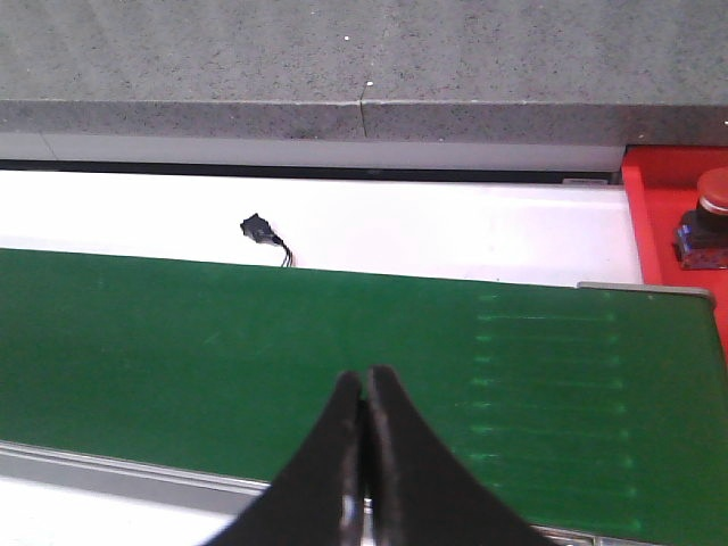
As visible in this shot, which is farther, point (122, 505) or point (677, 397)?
point (122, 505)

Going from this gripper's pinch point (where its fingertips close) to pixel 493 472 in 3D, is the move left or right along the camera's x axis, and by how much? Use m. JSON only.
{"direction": "right", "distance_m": 0.065}

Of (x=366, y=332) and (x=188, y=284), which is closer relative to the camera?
(x=366, y=332)

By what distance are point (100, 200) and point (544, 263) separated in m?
0.44

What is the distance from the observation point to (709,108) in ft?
1.38

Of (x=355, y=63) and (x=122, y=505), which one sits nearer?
(x=122, y=505)

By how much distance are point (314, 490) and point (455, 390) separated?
261 millimetres

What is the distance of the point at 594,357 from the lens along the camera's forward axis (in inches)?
12.75

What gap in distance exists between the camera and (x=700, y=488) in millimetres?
273

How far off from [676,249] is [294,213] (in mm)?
326

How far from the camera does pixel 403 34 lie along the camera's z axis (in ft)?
1.76

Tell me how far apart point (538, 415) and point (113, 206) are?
0.46 meters

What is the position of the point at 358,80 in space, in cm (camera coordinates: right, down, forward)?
(-0.1, -15.9, 49.7)

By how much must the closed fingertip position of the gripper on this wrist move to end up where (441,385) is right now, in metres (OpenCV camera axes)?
(0.044, 0.041, 0.208)

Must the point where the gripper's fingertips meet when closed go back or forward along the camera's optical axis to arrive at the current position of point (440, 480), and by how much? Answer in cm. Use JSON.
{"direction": "back", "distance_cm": 4.4}

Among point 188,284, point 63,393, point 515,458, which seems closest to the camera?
point 515,458

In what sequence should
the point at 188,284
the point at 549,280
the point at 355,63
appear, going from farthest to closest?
the point at 355,63 → the point at 549,280 → the point at 188,284

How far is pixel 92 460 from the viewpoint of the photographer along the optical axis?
0.32 m

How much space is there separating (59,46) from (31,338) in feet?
1.24

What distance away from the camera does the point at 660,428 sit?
29.4 cm

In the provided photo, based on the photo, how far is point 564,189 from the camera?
20.09 inches

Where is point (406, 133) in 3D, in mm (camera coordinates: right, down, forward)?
(40, -110, 490)

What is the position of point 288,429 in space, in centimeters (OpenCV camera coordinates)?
(-4.1, 9.6, 31.8)

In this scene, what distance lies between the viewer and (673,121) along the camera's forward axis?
435mm

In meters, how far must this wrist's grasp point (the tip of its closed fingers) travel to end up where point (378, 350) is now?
0.23

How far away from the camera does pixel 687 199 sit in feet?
1.58

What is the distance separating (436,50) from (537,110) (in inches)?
4.72
